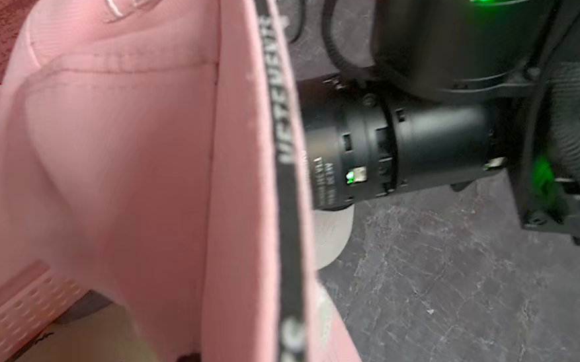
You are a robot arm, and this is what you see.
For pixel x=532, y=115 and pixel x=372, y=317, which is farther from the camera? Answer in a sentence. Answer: In terms of distance to the camera, between pixel x=532, y=115 and pixel x=372, y=317 the larger belongs to pixel x=372, y=317.
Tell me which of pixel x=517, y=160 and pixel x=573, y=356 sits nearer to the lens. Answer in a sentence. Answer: Between pixel x=517, y=160 and pixel x=573, y=356, the one that comes first in depth is pixel x=517, y=160.
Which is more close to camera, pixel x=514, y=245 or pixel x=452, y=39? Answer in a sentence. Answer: For pixel x=514, y=245 versus pixel x=452, y=39, closer to the camera is pixel x=452, y=39.
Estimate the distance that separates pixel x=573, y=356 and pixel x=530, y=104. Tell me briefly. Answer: Straight-line distance, pixel x=573, y=356 to pixel x=530, y=104: 14.3 inches.
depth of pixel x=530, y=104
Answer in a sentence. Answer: Pixel x=530, y=104 lies at roughly 7.5 inches from the camera.
